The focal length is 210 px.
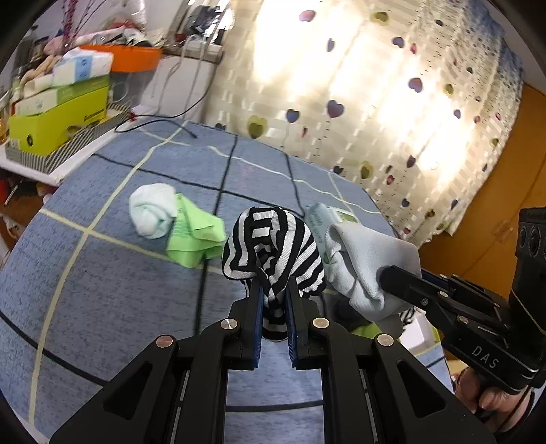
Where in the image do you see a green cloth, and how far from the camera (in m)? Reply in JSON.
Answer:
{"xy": [197, 239], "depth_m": 0.202}

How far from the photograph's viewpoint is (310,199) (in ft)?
1.377

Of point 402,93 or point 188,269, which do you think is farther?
point 402,93

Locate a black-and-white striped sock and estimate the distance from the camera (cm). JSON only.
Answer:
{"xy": [273, 243], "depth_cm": 12.0}

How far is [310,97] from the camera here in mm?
499

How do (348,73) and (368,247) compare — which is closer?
(368,247)

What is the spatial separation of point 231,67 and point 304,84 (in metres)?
0.206

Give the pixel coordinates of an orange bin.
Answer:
[136, 58]

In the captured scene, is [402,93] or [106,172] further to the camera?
[402,93]

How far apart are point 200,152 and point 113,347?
35.6 cm

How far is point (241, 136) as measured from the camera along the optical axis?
513 millimetres

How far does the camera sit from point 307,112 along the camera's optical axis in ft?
1.720

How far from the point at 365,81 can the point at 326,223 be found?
49.6cm

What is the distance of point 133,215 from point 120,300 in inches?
3.57

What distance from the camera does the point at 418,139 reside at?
2.038 feet

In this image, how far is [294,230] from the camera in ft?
0.389

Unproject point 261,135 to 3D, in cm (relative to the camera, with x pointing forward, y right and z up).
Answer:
(53.3, -2.5, 25.5)

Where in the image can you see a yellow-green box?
[57, 119]

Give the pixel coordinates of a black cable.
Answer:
(158, 120)

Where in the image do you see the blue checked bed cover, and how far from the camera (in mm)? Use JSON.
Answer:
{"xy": [102, 273], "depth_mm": 149}

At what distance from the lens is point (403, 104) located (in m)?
0.480

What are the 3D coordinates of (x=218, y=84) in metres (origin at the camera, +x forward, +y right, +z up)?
(0.418, -0.129, 0.356)

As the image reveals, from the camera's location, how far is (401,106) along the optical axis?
485 mm
